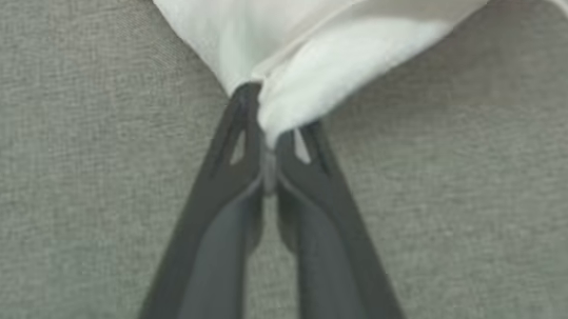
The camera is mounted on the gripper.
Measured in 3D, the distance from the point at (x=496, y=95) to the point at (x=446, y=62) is two centimetres.
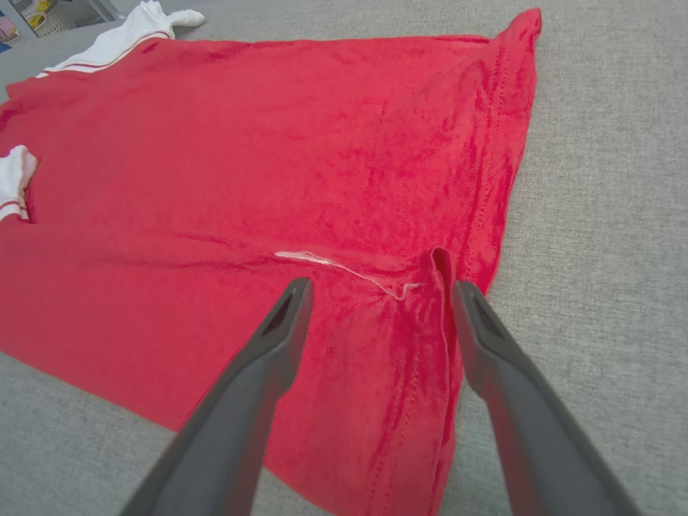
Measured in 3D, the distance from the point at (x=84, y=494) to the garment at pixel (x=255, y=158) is nineteen centimetres.
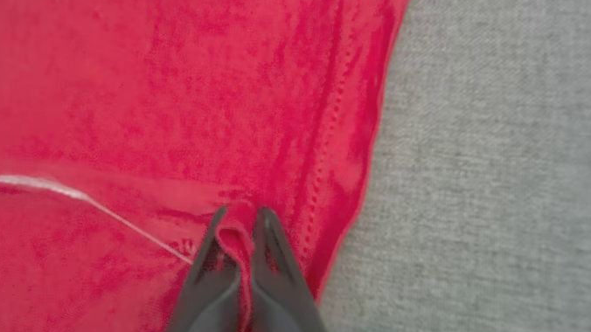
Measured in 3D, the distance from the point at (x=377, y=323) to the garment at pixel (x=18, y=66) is thirteen centimetres.
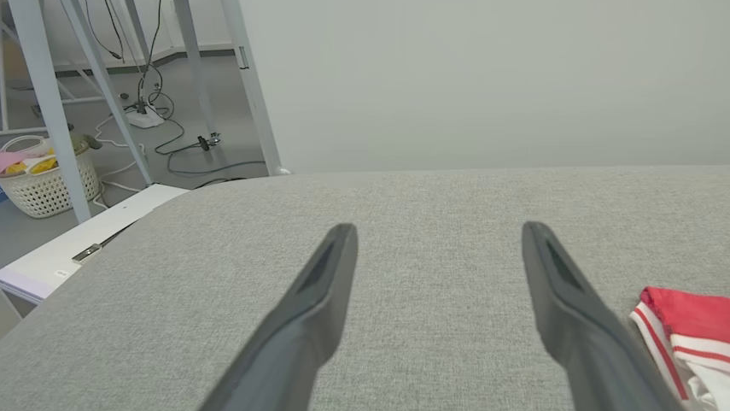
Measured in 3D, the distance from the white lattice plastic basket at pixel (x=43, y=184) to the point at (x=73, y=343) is one hundred twenty centimetres.
